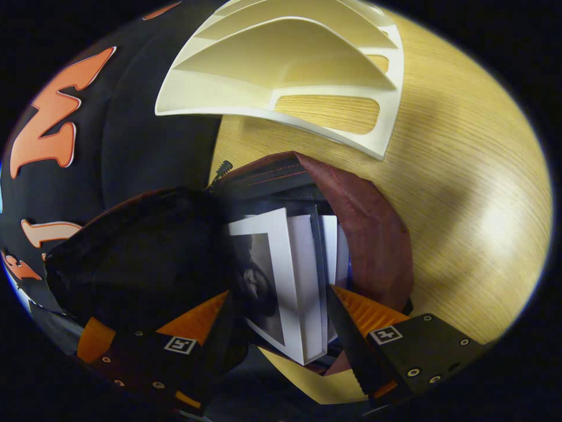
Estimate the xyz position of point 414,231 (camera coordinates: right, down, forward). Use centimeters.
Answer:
(11.8, 2.0, 13.4)

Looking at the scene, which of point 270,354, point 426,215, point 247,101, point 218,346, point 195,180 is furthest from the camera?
point 195,180

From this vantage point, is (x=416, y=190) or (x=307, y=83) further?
(x=307, y=83)

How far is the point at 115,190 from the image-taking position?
1.064ft

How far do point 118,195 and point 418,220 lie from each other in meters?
0.566

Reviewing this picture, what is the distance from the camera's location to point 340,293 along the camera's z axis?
0.395 feet

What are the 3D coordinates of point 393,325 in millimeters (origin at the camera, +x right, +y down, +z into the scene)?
(58, 65, 65)

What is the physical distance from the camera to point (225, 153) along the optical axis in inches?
17.24

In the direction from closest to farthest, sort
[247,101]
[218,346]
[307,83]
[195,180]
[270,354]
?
1. [218,346]
2. [307,83]
3. [247,101]
4. [270,354]
5. [195,180]

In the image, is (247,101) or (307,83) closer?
(307,83)

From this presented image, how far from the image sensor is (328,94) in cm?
18.4

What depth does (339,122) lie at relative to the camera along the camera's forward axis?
18.1cm

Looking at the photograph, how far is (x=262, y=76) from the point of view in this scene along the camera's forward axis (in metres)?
0.212

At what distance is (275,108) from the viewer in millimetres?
255

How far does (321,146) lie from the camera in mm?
210

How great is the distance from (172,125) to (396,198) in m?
0.514

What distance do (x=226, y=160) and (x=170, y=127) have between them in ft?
0.639

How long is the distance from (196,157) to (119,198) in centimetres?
25.6

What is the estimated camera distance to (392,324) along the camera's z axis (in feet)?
0.228

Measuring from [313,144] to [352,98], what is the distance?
0.084 metres

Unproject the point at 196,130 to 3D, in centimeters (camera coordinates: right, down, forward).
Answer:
(-23.5, -26.4, 45.1)

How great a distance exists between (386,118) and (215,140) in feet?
1.607

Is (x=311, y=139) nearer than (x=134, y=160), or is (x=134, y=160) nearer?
(x=311, y=139)
